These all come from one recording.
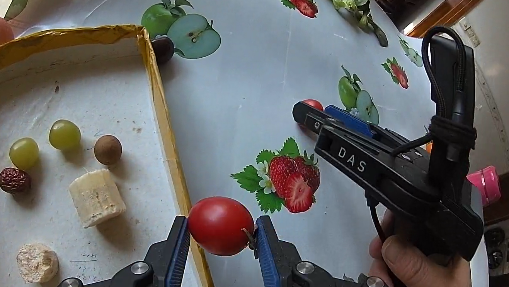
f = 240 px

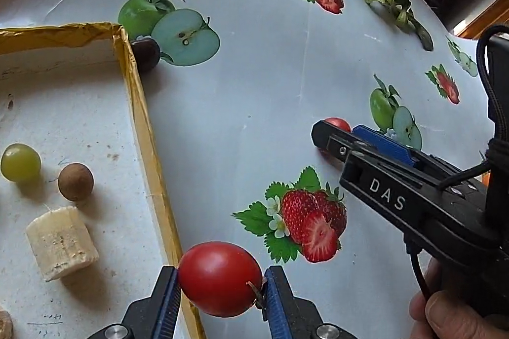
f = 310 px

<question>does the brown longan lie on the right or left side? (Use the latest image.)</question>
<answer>Left</answer>
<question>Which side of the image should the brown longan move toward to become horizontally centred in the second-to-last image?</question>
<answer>Right</answer>
